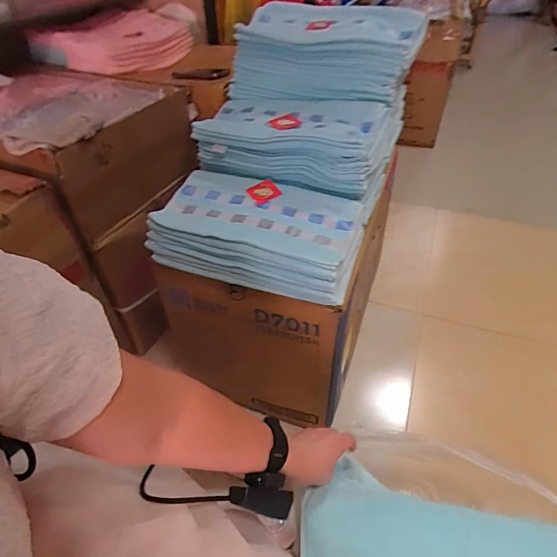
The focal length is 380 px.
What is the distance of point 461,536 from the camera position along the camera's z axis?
414 mm

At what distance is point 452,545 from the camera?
1.342 ft

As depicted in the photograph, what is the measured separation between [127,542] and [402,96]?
89.6 cm

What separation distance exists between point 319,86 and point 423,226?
2.848ft

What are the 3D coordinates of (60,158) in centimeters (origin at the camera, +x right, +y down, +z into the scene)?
(-39.5, -21.8, 68.6)

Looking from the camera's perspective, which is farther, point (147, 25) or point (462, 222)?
point (462, 222)

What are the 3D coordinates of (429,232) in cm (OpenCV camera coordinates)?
(57.2, -17.5, 143.6)

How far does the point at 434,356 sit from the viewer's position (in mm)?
1020

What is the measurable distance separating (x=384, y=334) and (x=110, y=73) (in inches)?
41.37

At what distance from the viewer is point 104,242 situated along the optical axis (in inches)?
31.54

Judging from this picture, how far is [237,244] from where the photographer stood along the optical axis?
59.3cm

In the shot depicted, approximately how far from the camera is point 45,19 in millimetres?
1067

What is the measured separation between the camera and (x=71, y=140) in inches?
27.05

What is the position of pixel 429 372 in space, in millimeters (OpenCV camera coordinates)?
(393, 244, 989)

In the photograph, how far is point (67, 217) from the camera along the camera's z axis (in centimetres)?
71.9

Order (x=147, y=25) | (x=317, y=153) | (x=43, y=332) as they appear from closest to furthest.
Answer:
(x=43, y=332) → (x=317, y=153) → (x=147, y=25)

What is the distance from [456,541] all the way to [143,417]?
0.364 meters

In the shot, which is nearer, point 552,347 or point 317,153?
point 317,153

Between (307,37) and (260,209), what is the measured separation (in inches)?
15.38

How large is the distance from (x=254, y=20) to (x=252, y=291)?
60.5cm

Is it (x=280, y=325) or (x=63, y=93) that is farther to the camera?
(x=63, y=93)

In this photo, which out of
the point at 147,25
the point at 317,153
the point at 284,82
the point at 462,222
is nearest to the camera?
the point at 317,153

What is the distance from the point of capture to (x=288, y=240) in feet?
1.956
